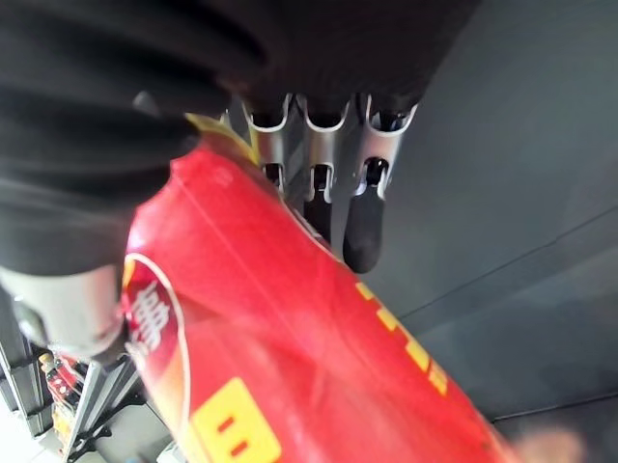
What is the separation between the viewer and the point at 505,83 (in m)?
0.302

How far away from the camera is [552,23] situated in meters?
0.267

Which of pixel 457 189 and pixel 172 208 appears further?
pixel 457 189

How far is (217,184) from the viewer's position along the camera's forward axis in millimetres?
93

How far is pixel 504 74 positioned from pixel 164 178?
0.367m

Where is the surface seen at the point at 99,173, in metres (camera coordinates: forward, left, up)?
(0.051, 0.032, 0.012)

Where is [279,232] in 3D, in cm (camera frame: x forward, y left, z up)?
(8.8, 0.4, 0.4)

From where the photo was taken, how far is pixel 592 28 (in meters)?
0.255

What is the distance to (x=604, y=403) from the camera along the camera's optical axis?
36.5 cm

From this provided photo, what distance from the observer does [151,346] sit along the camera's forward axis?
0.267 ft

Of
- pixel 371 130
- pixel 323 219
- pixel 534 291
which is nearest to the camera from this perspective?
pixel 371 130

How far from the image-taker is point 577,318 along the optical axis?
0.345 m

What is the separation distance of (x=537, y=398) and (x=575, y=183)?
29.1 cm

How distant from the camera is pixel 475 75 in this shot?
1.025 feet

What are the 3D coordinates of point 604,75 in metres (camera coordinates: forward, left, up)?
(0.263, -0.275, 0.151)

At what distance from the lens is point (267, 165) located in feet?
0.466

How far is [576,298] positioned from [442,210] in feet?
0.561

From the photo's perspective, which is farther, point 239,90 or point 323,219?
point 323,219

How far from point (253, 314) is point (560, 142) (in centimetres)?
37.2

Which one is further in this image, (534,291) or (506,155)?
(534,291)

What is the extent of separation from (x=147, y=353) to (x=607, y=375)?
0.501 meters

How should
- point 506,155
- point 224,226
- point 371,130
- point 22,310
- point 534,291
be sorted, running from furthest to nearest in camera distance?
point 534,291, point 506,155, point 371,130, point 224,226, point 22,310
